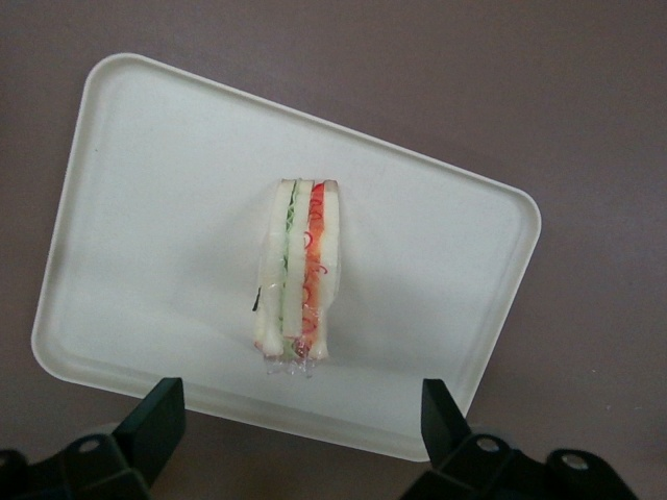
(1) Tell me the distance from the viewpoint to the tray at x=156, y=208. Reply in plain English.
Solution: In this image, the depth of the tray at x=156, y=208 is roughly 0.322 metres.
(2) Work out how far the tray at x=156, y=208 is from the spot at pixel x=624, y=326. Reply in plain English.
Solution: A string stretched from the tray at x=156, y=208 to the spot at pixel x=624, y=326 would measure 0.432 metres.
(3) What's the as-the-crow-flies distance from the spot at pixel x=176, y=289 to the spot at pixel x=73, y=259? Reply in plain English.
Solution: The segment joining the spot at pixel x=176, y=289 and the spot at pixel x=73, y=259 has a length of 0.083 metres.
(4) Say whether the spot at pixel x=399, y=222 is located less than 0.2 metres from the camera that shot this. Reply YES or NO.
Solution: NO
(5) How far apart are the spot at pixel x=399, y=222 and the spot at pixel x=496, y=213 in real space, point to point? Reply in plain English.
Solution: In the real scene, the spot at pixel x=399, y=222 and the spot at pixel x=496, y=213 are separated by 0.085 metres, point to point.
